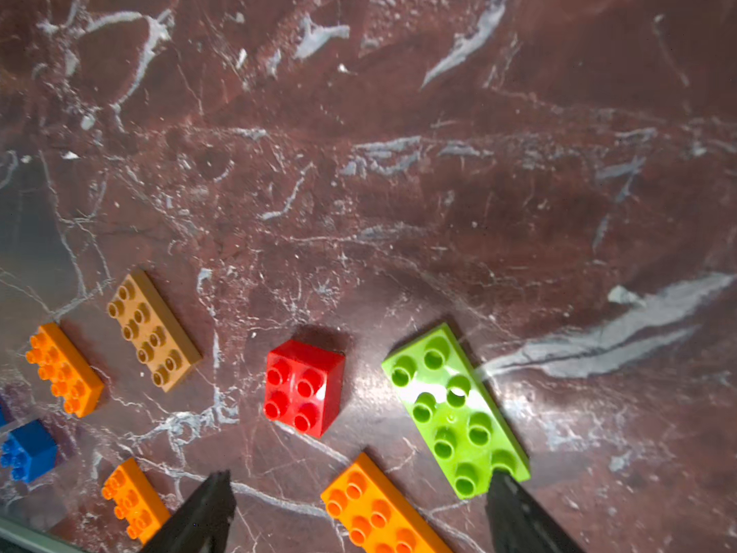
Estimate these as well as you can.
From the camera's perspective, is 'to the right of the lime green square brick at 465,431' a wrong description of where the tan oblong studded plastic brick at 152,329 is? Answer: yes
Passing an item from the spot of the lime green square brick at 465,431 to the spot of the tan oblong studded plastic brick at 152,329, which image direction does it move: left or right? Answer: left
